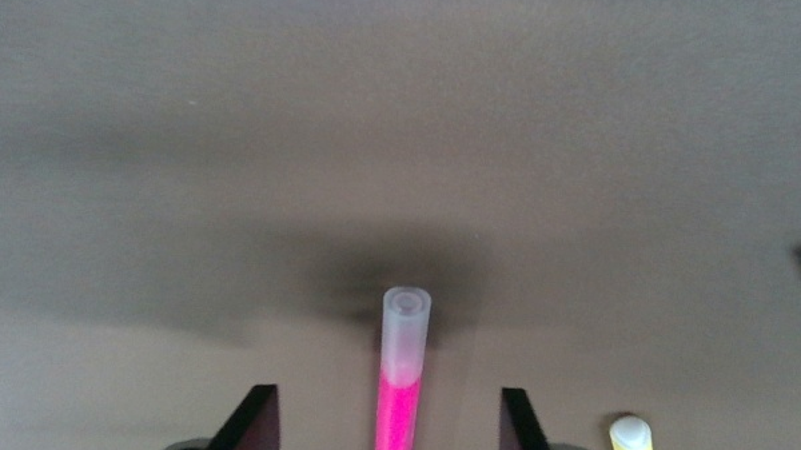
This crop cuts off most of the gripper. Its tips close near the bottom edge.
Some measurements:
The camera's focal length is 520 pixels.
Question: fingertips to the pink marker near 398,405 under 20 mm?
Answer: Nope.

